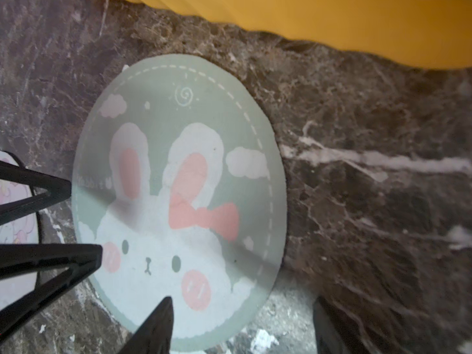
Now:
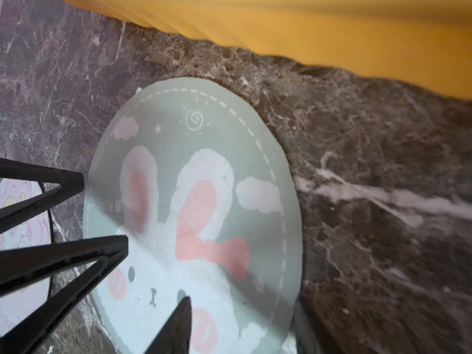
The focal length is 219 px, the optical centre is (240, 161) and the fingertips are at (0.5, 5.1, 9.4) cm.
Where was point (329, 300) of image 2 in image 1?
[309, 251]
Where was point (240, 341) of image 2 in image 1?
[232, 295]
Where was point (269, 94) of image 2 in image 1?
[256, 70]
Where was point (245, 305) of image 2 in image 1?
[236, 262]
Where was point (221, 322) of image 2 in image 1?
[214, 280]
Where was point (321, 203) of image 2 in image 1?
[303, 167]
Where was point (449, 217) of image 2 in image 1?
[408, 171]
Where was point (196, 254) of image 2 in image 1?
[189, 222]
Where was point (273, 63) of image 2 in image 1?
[259, 40]
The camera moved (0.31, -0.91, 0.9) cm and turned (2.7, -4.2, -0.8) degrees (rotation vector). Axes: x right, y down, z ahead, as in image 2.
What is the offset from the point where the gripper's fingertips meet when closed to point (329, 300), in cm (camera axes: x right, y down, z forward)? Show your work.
Match in image 1: (309, 251)
Lens distortion: small
Without the rotation = (309, 251) rotated by (-2.7, 4.2, 0.8) degrees = (327, 267)
Disparity in y = 267 - 300 = -33 px
Pixels from centre = 267 - 161 = 106 px
Depth = (focal length · move down - pixels from centre · move ahead) / disparity = (219 · (-0.91) - 106 · 0.9) / (-33) = (-199.29 - 95.4) / (-33) = -294.69 / (-33) = 8.9 cm
Right of the camera ≈ 3.6 cm
Down from the camera ≈ 5.3 cm
Offset = (right, down, depth) - fingertips = (3.6, 5.3, 8.9) - (0.5, 5.1, 9.4) = (3.1, 0.2, -0.5) cm
Between the fingers? maybe
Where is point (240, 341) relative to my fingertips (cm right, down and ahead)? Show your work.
Match in image 1: (232, 295)
Lens distortion: small
Without the rotation = (232, 295) rotated by (-2.7, 4.2, 0.8) degrees = (246, 310)
Disparity in y = 310 - 341 = -31 px
Pixels from centre = 310 - 161 = 149 px
Depth = (focal length · move down - pixels from centre · move ahead) / disparity = (219 · (-0.91) - 149 · 0.9) / (-31) = (-199.29 - 134.1) / (-31) = -333.39 / (-31) = 10.8 cm
Right of the camera ≈ 0.0 cm
Down from the camera ≈ 8.3 cm
Offset = (right, down, depth) - fingertips = (0.0, 8.3, 10.8) - (0.5, 5.1, 9.4) = (-0.5, 3.2, 1.4) cm
Between the fingers? no
